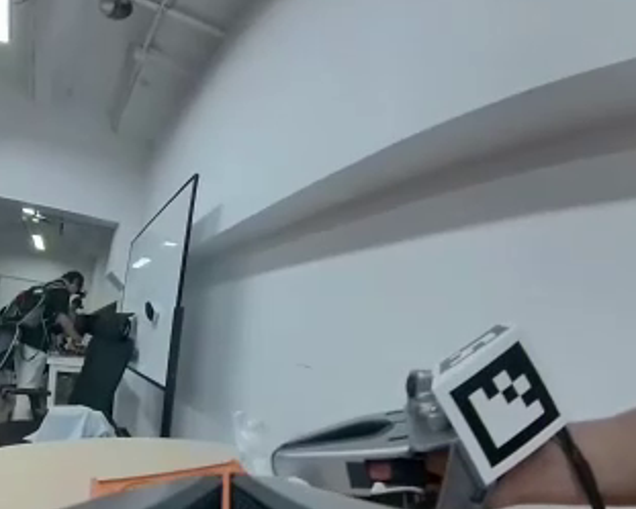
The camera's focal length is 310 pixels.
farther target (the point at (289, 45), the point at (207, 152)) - the point at (207, 152)
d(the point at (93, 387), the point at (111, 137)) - 2.627 metres
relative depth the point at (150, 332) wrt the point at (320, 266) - 0.192 metres
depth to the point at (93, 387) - 1.181 metres
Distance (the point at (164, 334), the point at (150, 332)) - 0.203 metres
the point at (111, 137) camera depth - 2.698 metres
